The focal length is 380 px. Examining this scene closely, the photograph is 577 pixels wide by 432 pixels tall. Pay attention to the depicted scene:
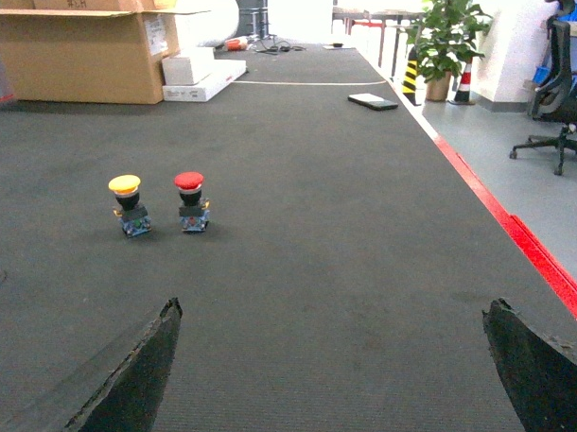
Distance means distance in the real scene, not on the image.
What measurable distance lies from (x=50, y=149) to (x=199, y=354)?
27.89 inches

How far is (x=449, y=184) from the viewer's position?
2.272 feet

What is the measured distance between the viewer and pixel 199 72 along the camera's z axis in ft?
4.071

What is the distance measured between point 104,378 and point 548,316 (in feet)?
1.507

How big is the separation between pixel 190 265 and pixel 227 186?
0.233 meters

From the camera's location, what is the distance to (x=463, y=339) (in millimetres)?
371

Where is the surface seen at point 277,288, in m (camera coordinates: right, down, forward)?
(-0.012, 0.084, 0.436)

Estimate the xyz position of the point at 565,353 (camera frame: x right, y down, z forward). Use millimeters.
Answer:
(58, 29, 78)

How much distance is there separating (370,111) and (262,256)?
2.546ft

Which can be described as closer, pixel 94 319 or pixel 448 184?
pixel 94 319

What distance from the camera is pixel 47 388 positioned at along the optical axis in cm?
32.8

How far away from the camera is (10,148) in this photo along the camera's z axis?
0.851 metres

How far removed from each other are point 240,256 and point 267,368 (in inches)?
6.90

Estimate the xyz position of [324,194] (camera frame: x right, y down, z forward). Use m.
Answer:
(0.062, -0.037, 0.653)

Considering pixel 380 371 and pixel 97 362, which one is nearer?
pixel 97 362

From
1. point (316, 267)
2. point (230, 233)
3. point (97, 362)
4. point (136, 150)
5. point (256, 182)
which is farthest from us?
point (136, 150)

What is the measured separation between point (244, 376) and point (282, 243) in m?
0.213

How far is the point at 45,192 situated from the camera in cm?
66.0

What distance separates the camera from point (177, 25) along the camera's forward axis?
130.4 cm

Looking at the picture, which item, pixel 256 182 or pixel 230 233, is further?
pixel 256 182

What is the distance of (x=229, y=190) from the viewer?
662mm

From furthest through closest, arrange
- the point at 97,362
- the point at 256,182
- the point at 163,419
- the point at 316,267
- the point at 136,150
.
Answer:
the point at 136,150, the point at 256,182, the point at 316,267, the point at 163,419, the point at 97,362

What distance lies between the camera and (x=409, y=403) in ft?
1.028
